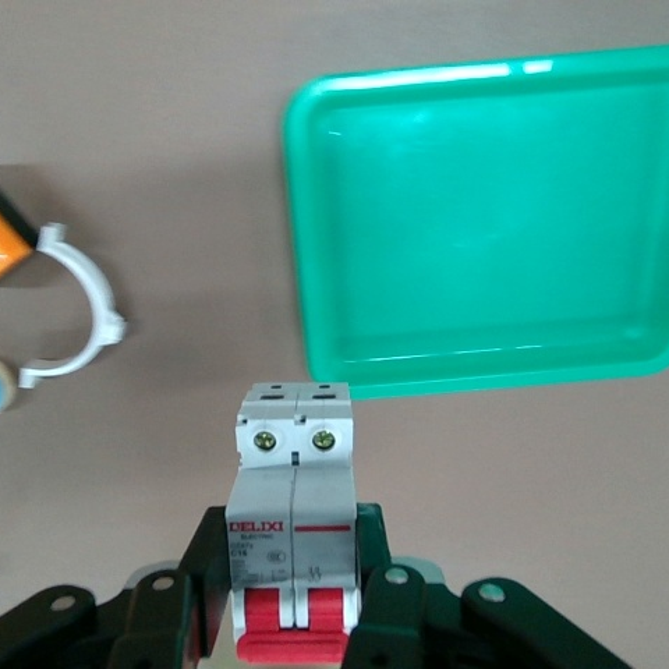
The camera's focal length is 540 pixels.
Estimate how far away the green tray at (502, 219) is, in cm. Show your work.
Actual size ~ 26.2 cm
Edges: (505, 61), (534, 382)
Size in pixels = sqrt((534 - 505)**2 + (382 - 61)**2) = 322 px
Distance = focal length * actual size / size in pixels = 540 * 26.2 / 322 = 43.9 cm
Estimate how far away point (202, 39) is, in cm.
39.6
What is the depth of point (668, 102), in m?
0.418
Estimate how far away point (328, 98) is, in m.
0.392
